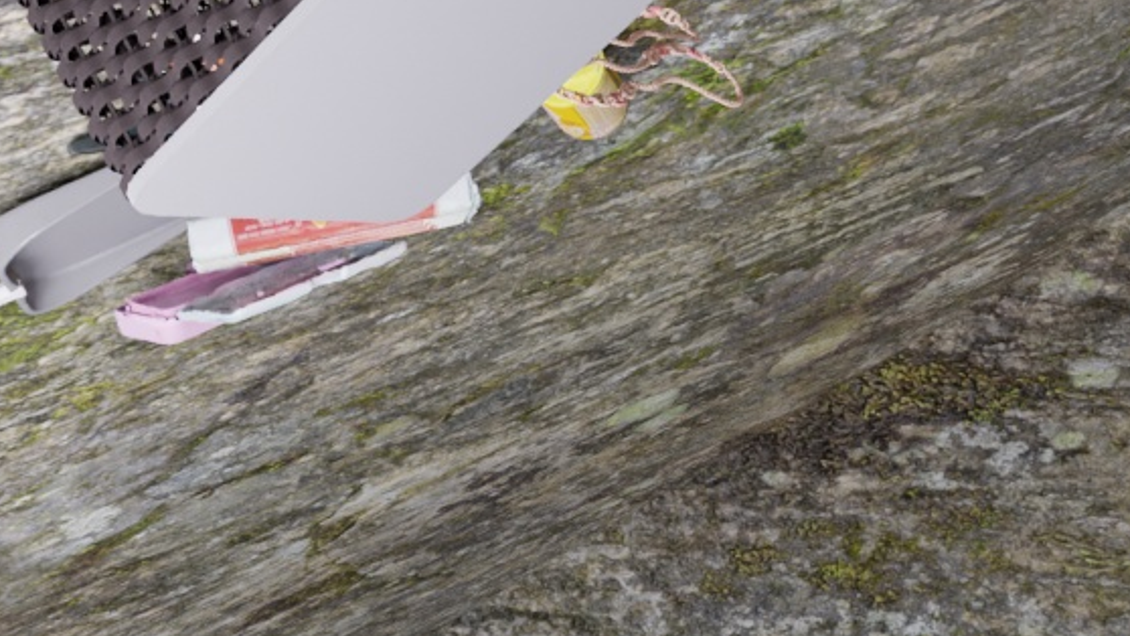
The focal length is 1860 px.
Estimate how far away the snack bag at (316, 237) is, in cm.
145.3
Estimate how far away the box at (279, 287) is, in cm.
147.5
